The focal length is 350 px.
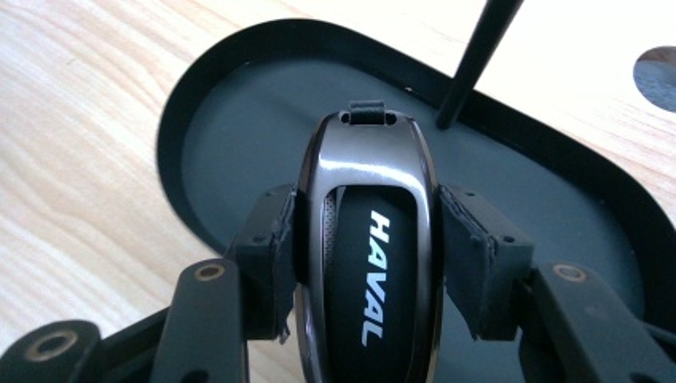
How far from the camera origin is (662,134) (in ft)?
0.702

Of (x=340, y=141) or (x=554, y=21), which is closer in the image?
(x=340, y=141)

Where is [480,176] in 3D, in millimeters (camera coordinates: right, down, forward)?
(88, -9, 213)

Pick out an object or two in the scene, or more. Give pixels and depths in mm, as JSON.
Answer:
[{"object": "thin upright post", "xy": [475, 64], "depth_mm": 162}]

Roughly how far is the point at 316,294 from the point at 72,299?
0.204 m

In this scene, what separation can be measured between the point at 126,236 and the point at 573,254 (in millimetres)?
270

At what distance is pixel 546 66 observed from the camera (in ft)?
0.759

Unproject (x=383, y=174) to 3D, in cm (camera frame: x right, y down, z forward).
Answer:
(1.2, -0.4, 9.0)

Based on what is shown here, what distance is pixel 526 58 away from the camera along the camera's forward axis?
0.767 ft

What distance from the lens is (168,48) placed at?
0.256m

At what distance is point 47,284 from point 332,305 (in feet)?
0.728

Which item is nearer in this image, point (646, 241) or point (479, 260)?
point (479, 260)

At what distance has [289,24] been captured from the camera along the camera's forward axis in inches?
9.15

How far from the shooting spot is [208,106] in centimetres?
23.8

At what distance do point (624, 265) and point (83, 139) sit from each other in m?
0.351

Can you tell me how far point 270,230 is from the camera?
0.246 feet

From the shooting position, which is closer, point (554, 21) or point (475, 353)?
point (475, 353)

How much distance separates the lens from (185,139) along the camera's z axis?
231 millimetres
